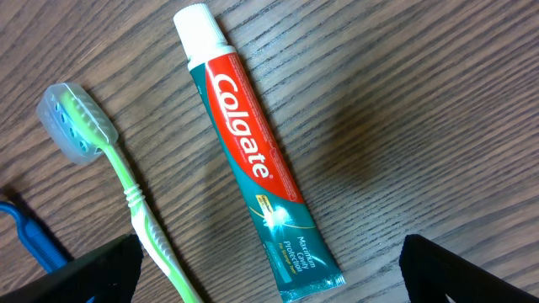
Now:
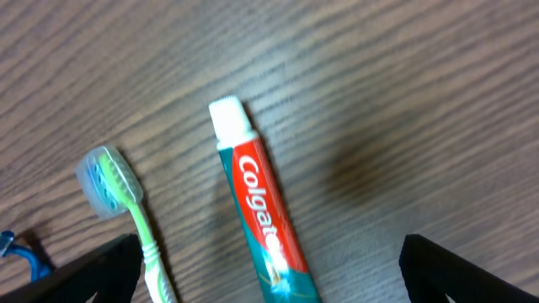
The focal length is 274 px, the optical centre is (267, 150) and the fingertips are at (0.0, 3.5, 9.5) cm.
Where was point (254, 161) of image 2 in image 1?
[231, 78]
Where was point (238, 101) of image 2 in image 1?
[208, 10]
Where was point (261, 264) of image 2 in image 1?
[251, 197]
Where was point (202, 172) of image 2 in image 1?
[179, 104]
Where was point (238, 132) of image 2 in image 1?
[210, 45]
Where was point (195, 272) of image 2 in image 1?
[186, 214]
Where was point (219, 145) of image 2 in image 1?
[190, 64]
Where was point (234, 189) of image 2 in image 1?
[212, 114]
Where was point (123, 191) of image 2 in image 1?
[93, 131]
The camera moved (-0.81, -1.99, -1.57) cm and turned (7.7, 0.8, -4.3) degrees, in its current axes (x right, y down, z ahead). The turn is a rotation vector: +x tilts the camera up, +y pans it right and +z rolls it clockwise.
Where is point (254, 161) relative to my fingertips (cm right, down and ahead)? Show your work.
In image 1: (231, 78)
Lens distortion: small
Without the rotation = (231, 78) rotated by (-7.7, -0.8, 4.3) degrees = (232, 114)
Shift in y = 114 - 161 = -47 px
Pixels from centre = 114 - 150 = -36 px
Depth = (focal length * move down - pixels from centre * move ahead) / shift = (274 * (-1.99) - (-36) * (-1.57)) / (-47) = (-545.26 - 56.52) / (-47) = -601.78 / (-47) = 12.8 cm
Right of the camera = (x - centre x) * depth / focal length = (254 - 267) * 12.8 / 274 = -0.6 cm
Down from the camera = (y - centre y) * depth / focal length = (161 - 150) * 12.8 / 274 = 0.5 cm
From the fingertips = (right, down, depth) - fingertips = (-0.6, 0.5, 12.8) - (0.0, 3.5, 9.5) = (-0.6, -3.0, 3.3) cm
Would closing now pinch that exact spot? no
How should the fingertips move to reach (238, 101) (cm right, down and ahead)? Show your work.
In image 1: (208, 10)
Lens distortion: small
Without the rotation = (208, 10) rotated by (-7.7, -0.8, 4.3) degrees = (216, 50)
Shift in y = 50 - 101 = -51 px
Pixels from centre = 50 - 150 = -100 px
Depth = (focal length * move down - pixels from centre * move ahead) / shift = (274 * (-1.99) - (-100) * (-1.57)) / (-51) = (-545.26 - 157) / (-51) = -702.26 / (-51) = 13.8 cm
Right of the camera = (x - centre x) * depth / focal length = (238 - 267) * 13.8 / 274 = -1.5 cm
Down from the camera = (y - centre y) * depth / focal length = (101 - 150) * 13.8 / 274 = -2.5 cm
From the fingertips = (right, down, depth) - fingertips = (-1.5, -2.5, 13.8) - (0.0, 3.5, 9.5) = (-1.5, -6.0, 4.3) cm
Would closing now pinch that exact spot? no
